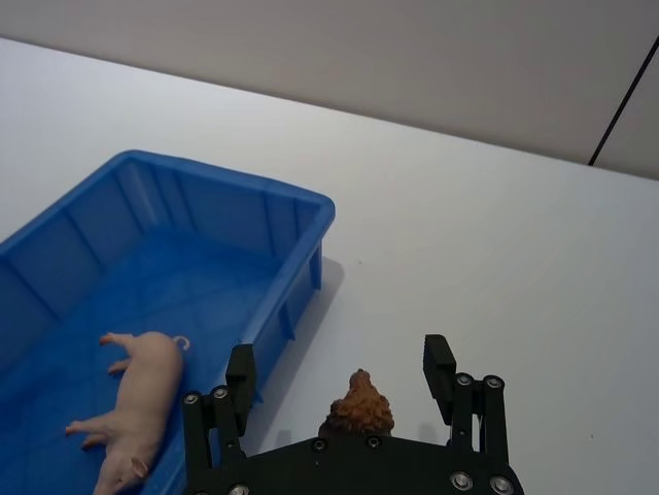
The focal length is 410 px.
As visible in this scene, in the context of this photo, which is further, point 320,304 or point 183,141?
point 183,141

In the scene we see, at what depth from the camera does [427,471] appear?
0.10 meters

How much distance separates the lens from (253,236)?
12.29 inches

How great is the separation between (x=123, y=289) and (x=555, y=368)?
309 millimetres

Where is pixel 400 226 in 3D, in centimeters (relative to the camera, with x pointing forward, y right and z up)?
(35.3, 6.3, 1.9)

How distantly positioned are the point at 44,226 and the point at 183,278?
0.10m

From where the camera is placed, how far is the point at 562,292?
11.86 inches

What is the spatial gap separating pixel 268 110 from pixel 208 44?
0.416 feet

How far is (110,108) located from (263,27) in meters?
0.22

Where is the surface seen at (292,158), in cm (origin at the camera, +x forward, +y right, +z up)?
(42.5, -3.7, 9.4)

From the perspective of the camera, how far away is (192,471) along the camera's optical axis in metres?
0.12

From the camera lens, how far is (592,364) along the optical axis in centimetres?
26.2

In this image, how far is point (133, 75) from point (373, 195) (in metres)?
0.41

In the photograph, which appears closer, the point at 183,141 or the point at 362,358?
the point at 362,358

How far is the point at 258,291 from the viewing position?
0.30 m

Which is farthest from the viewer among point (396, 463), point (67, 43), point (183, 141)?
point (67, 43)

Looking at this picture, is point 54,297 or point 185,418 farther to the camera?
point 54,297

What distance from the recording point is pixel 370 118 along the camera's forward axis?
473 mm

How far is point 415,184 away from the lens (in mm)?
391

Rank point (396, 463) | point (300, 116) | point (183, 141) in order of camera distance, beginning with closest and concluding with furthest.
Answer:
1. point (396, 463)
2. point (183, 141)
3. point (300, 116)

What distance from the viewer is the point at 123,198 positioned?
31.3 centimetres

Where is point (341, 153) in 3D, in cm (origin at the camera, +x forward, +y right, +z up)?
(42.8, 1.4, 10.0)

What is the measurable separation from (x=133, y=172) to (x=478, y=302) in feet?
0.92
